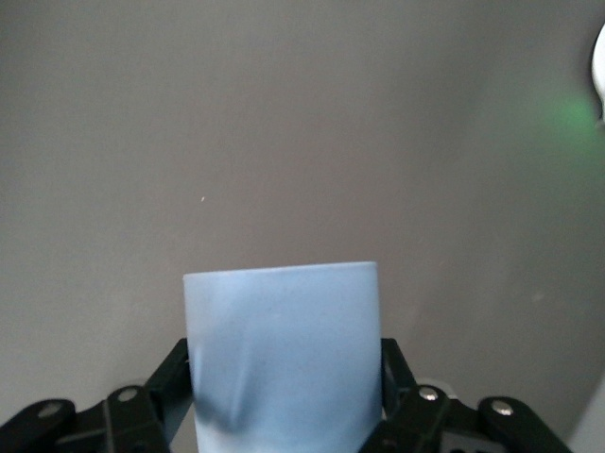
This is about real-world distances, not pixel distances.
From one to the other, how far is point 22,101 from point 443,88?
20.85 inches

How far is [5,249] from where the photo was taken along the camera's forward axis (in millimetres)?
471

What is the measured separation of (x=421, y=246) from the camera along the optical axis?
1.713 ft

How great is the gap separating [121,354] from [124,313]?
0.205 feet

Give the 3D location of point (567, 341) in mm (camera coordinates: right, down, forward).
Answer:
(418, 181, 577)

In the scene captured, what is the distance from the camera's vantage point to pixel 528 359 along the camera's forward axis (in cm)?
57.7

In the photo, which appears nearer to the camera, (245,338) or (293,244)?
(245,338)

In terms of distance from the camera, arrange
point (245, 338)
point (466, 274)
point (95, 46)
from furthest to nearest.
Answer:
1. point (466, 274)
2. point (95, 46)
3. point (245, 338)

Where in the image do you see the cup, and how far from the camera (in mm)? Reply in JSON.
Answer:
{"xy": [284, 359], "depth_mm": 114}

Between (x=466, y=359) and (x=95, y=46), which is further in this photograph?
(x=466, y=359)

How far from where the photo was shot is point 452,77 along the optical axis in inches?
18.89

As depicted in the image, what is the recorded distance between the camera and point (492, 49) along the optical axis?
47.7cm

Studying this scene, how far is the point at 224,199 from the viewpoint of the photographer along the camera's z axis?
1.592ft

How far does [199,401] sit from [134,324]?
43.7 centimetres

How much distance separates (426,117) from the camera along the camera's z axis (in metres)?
0.487

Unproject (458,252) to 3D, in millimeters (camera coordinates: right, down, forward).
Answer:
(221, 36, 529)

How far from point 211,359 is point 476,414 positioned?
3.26 inches

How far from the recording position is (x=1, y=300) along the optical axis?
483 millimetres
